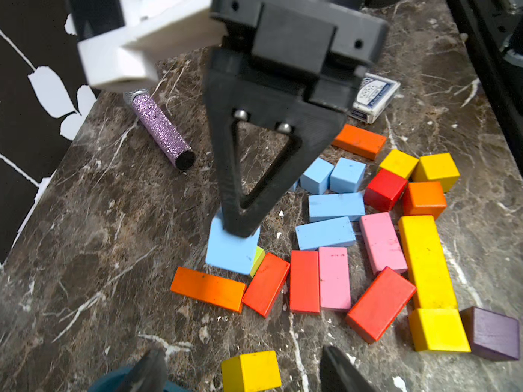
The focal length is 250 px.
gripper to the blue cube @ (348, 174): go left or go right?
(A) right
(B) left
A
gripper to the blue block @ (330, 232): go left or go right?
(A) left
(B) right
B
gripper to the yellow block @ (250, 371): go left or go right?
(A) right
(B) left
A
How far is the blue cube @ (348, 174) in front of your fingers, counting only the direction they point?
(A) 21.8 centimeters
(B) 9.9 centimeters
A
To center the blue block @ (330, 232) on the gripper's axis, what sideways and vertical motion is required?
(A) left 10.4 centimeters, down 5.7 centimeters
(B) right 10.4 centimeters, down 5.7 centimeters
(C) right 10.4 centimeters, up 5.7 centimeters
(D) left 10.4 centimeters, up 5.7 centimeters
B
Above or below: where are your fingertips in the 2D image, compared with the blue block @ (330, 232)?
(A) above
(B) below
B
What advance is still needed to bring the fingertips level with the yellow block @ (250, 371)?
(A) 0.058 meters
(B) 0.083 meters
B
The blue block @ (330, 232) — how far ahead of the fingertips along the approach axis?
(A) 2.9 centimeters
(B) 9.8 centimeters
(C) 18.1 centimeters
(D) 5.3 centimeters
C
